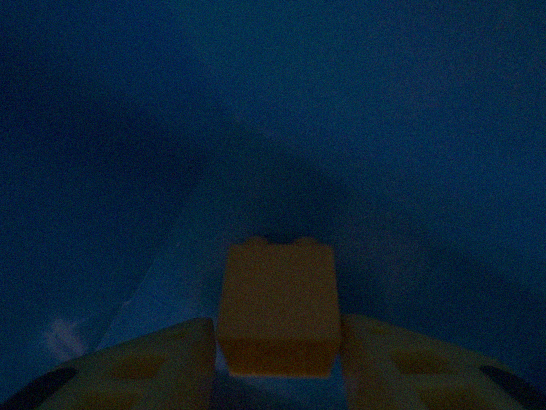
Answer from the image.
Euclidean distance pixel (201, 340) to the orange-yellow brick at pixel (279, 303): 22mm
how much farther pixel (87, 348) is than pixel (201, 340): 31mm
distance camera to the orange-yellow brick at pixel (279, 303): 88mm
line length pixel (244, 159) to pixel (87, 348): 82mm
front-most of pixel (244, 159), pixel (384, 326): pixel (384, 326)
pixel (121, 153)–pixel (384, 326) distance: 77mm
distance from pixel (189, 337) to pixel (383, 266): 66mm
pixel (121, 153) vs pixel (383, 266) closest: pixel (121, 153)
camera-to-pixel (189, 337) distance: 77mm
